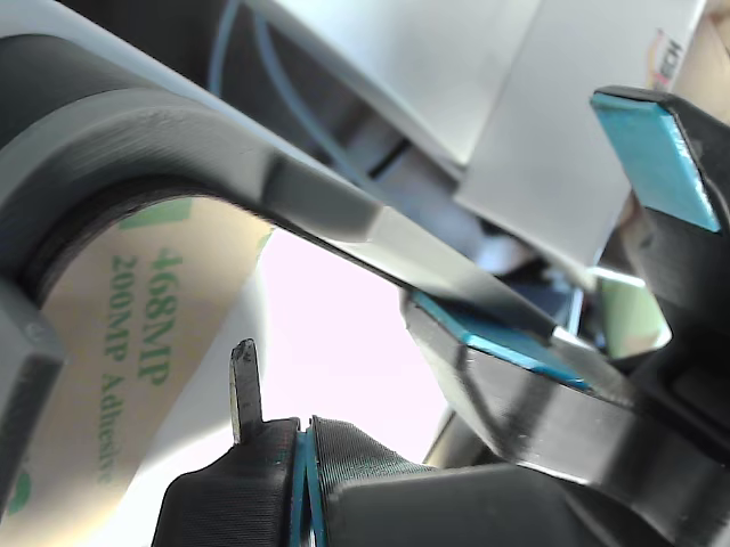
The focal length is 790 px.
- Report the depth value at the spot at pixel (9, 393). Use a full sentence.
- The camera sees the spot at pixel (9, 393) at a depth of 7.6 centimetres.
- Which is farther from the spot the photo was taken from, the spot at pixel (267, 277) or the spot at pixel (608, 192)? Use a full sentence.
- Of the pair the spot at pixel (267, 277) and the spot at pixel (608, 192), the one farther out is the spot at pixel (608, 192).
- Does the camera see the spot at pixel (453, 38) from a shorter distance than the spot at pixel (86, 231)?
- no
- Please report the distance between the lens and the spot at pixel (72, 414). Use a full sentence.
- The depth at the spot at pixel (72, 414) is 10.2 centimetres.
- Tell me if the spot at pixel (123, 372) is beyond 26 centimetres from the camera.
- no
- How far is the spot at pixel (86, 231) away from the spot at pixel (123, 372)? Use a full sentence.
- The real-world distance between the spot at pixel (86, 231) and the spot at pixel (123, 372) is approximately 2.3 centimetres.
